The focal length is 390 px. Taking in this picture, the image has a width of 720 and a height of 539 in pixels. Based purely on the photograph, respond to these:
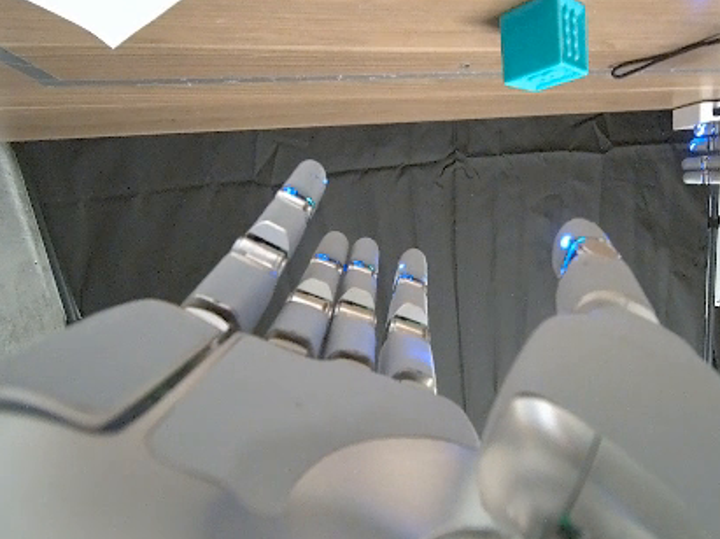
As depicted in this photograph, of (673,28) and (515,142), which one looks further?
(515,142)

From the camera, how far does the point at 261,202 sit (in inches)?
32.01

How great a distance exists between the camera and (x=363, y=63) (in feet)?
1.364

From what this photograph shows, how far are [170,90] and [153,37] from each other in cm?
13.9

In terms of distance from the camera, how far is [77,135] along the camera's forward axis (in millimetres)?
637

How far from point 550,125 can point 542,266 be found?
0.321m

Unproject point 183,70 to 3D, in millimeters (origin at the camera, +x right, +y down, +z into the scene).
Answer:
(-167, -179, 411)

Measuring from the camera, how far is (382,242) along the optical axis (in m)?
0.866

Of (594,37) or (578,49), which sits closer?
(578,49)

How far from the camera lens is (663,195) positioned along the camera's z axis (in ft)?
3.000

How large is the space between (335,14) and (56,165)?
67.0 centimetres

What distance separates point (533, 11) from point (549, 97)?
0.375 m

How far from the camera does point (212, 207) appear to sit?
2.641 ft

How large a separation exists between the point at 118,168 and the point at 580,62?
76.9 cm

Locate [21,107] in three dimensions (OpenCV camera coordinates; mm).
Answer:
(-362, -165, 493)

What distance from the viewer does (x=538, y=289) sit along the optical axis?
0.945m

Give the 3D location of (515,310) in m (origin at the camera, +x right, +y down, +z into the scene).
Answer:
(0.406, 0.098, 0.952)

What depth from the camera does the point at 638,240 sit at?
0.937 m

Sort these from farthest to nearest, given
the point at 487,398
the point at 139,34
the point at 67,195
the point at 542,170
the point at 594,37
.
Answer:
the point at 487,398 > the point at 542,170 > the point at 67,195 > the point at 594,37 > the point at 139,34

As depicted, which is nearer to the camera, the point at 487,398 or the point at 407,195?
the point at 407,195

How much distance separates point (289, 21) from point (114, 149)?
580 mm

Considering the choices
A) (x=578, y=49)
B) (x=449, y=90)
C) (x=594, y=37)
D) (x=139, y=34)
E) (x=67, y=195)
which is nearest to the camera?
(x=578, y=49)

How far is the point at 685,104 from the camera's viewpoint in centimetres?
73.9
